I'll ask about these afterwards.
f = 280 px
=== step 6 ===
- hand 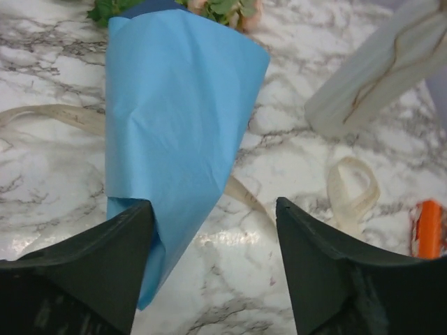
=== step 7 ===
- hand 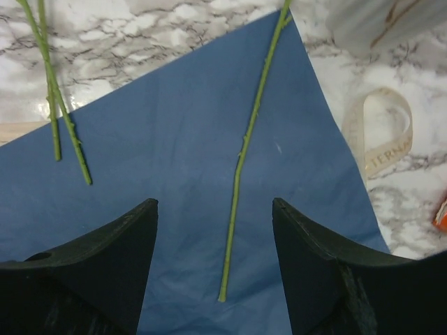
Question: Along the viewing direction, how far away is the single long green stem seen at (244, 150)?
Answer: 29 centimetres

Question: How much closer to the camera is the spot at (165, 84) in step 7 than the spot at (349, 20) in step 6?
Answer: 31 centimetres

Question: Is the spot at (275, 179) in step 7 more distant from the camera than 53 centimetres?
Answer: No

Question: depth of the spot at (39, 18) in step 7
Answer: 26 centimetres

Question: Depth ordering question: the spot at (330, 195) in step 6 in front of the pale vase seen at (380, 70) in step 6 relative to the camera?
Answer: No

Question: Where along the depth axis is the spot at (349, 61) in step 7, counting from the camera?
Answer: 29 centimetres

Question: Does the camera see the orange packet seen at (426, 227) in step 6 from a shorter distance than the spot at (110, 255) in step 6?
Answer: No

